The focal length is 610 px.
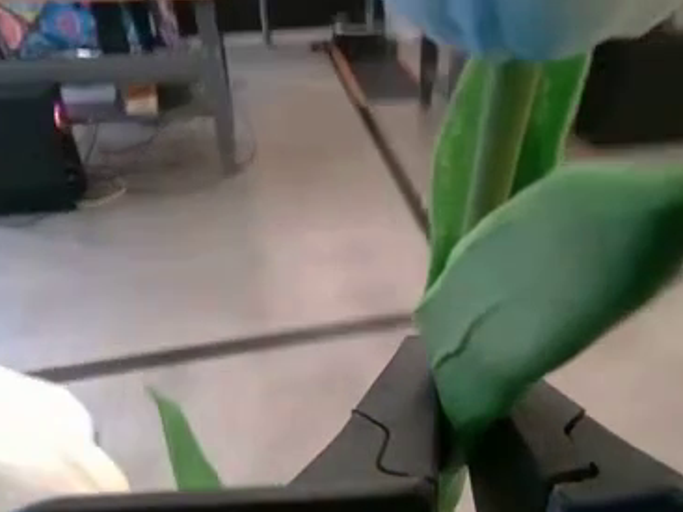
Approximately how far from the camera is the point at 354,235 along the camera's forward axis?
2.475 meters

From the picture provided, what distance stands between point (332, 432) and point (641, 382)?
36.42 inches

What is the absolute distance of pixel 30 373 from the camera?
6.166 feet

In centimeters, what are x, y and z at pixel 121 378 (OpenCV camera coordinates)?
(-63.5, 36.0, 184.2)

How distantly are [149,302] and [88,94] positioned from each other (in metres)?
1.291

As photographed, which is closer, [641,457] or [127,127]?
[641,457]

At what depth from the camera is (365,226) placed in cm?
253.0

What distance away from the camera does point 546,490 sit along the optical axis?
5.8 cm

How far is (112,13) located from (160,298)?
137.6 centimetres

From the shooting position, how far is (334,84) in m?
4.099

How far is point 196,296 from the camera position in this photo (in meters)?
2.161

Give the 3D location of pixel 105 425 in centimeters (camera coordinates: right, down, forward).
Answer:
(-62.8, 45.5, 169.1)

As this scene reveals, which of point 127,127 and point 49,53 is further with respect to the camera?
point 127,127

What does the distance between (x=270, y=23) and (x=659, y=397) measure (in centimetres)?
407.1

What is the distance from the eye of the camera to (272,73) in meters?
4.329

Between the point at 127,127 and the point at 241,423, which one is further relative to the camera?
the point at 127,127

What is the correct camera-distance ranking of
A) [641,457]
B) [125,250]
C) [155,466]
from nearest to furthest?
[641,457], [155,466], [125,250]

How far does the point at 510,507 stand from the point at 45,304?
234.0 cm

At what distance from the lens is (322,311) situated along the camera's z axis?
6.770ft

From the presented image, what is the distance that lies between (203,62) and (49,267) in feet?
3.666

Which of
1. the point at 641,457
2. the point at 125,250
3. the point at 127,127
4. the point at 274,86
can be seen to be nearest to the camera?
the point at 641,457

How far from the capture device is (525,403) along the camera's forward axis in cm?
7.5

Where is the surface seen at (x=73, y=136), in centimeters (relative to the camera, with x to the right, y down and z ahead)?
(-118.2, -53.1, 283.0)
